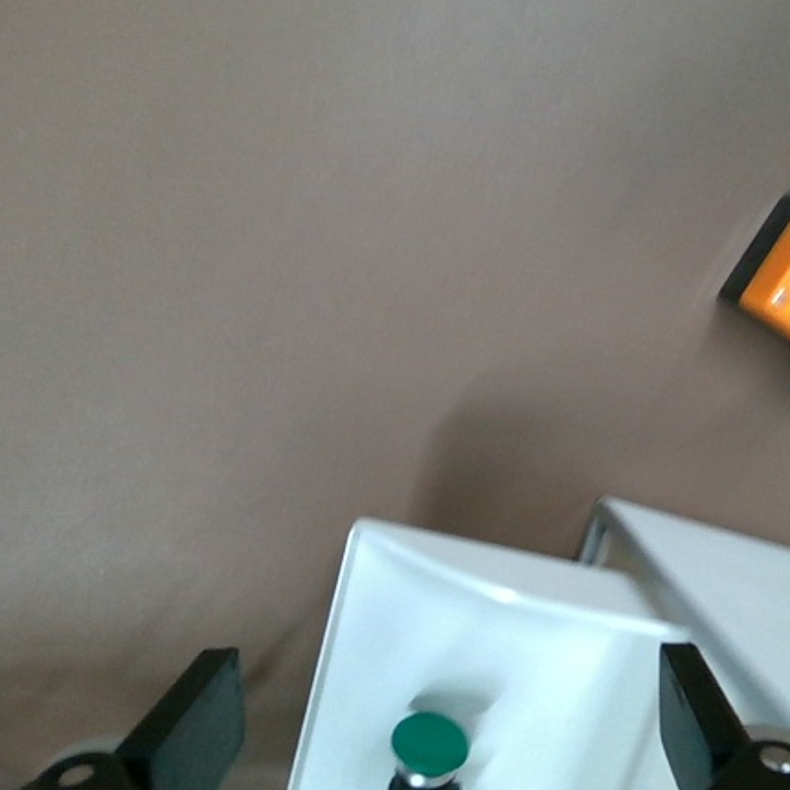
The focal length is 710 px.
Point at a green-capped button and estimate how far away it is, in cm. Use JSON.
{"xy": [428, 741], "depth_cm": 33.6}
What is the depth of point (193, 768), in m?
0.125
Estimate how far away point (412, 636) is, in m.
0.349
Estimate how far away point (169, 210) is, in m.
0.379
